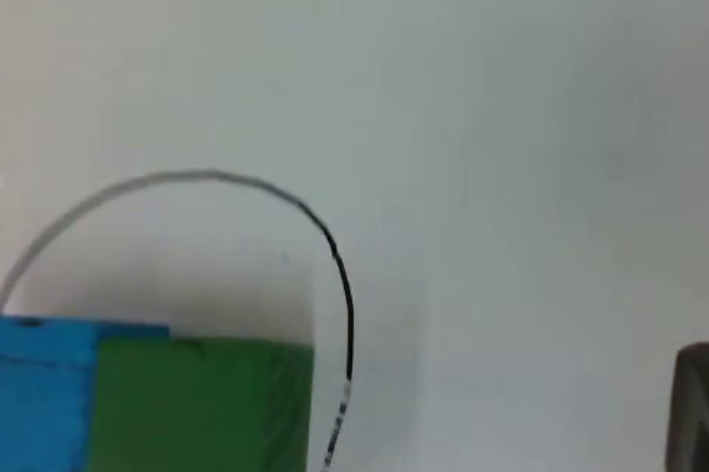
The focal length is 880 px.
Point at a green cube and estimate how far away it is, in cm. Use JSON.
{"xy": [190, 413], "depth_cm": 23.6}
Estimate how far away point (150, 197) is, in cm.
30.5
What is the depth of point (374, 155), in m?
0.295
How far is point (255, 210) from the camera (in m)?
0.298
